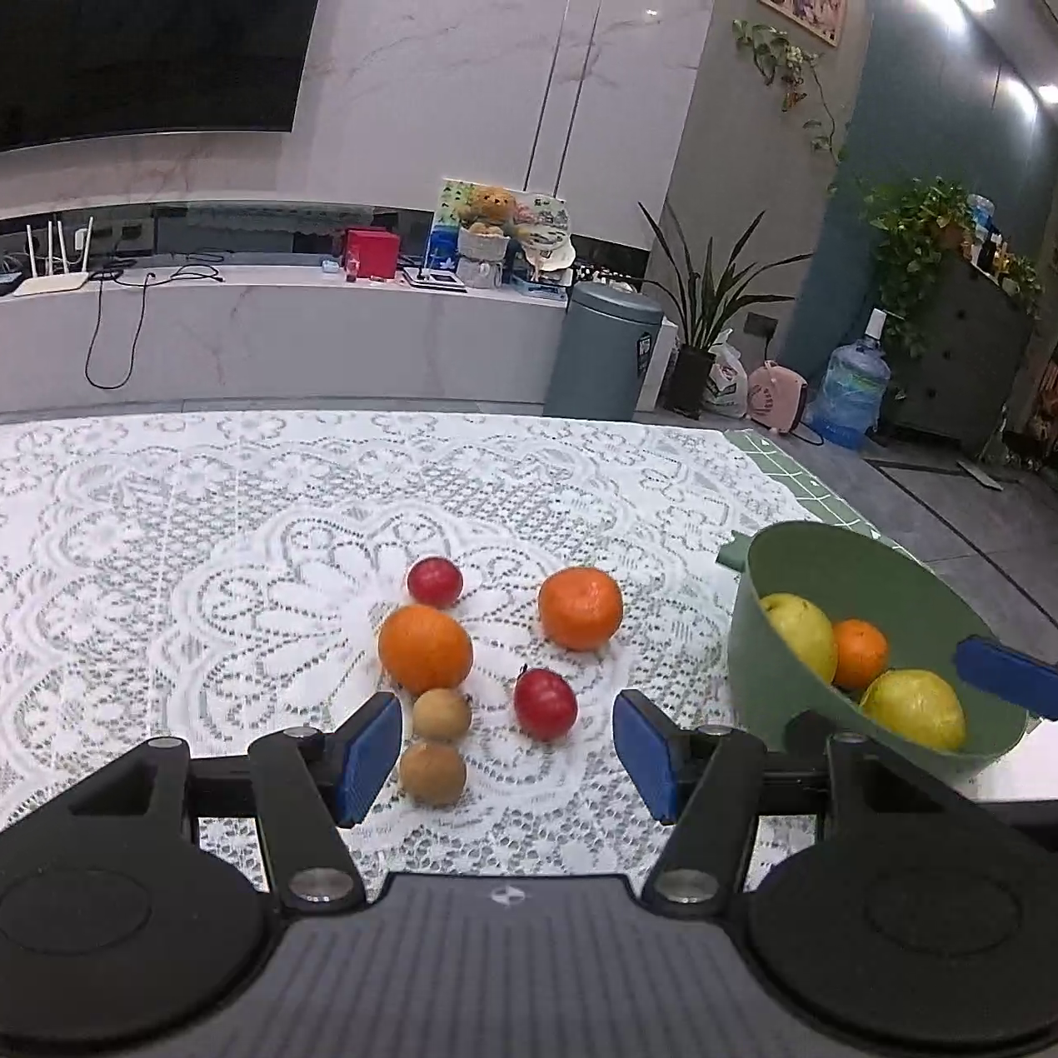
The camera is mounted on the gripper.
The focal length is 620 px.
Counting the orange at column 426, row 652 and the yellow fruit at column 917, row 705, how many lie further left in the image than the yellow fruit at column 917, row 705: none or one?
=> One
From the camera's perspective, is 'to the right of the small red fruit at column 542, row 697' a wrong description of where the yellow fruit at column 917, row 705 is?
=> No
